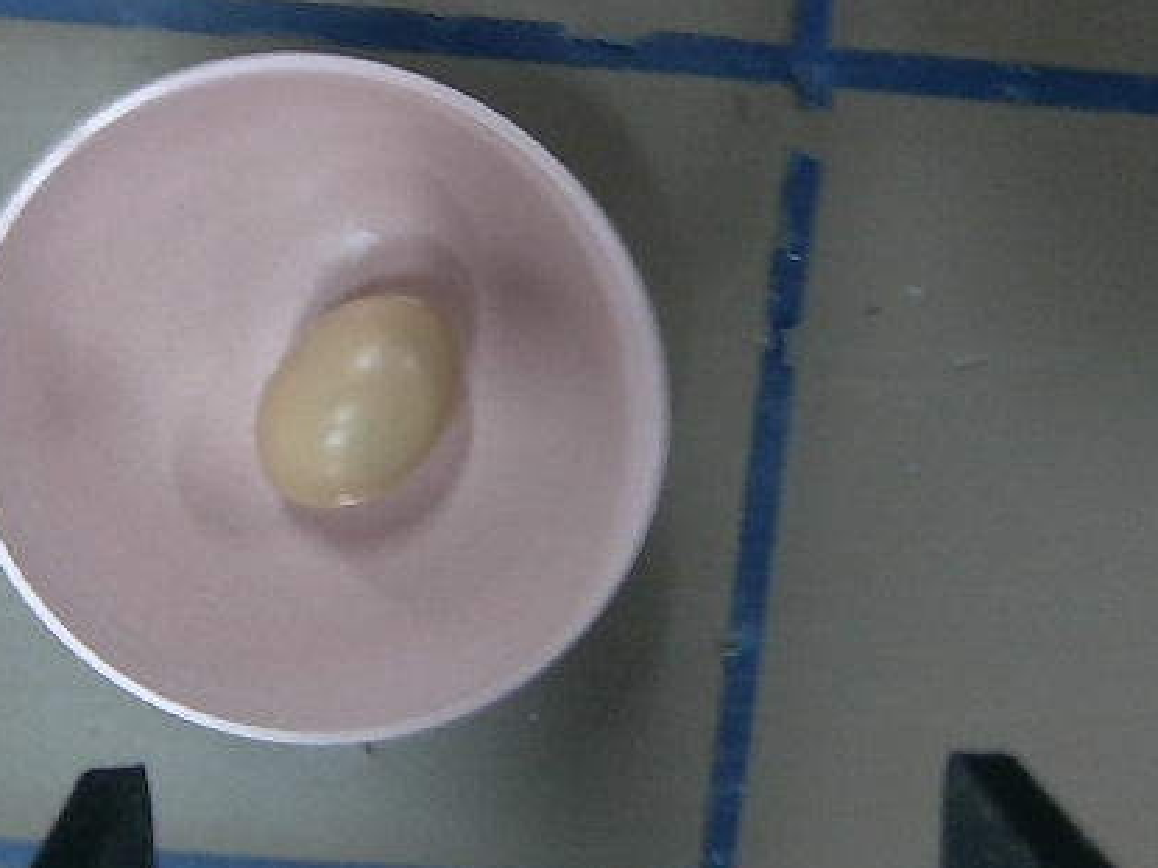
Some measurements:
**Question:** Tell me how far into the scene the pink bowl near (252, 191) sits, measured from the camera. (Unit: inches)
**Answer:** 12.4

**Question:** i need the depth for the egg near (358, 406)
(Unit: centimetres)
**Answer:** 30.0

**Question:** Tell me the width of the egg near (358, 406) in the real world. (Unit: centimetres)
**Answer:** 5.7

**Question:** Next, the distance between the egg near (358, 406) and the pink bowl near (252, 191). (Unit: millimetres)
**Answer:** 60

